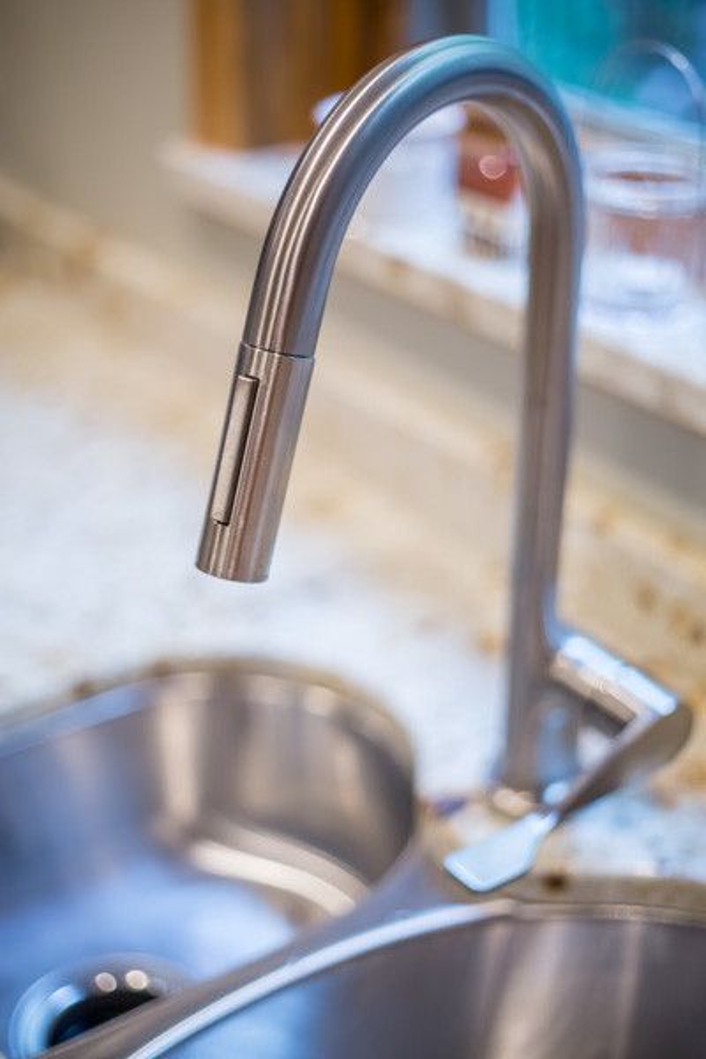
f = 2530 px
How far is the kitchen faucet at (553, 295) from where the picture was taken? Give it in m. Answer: I'd estimate 1.33m.
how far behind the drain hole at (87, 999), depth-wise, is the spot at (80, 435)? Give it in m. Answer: My estimate is 0.43m.
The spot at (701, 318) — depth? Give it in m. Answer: Roughly 1.64m.
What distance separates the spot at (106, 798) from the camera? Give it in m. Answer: Roughly 1.63m from the viewpoint.
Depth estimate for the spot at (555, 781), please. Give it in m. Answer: The spot at (555, 781) sits about 1.45m away.
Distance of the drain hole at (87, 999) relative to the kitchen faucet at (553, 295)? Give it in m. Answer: About 0.51m apart.
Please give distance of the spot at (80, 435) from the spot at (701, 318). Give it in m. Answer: roughly 0.54m
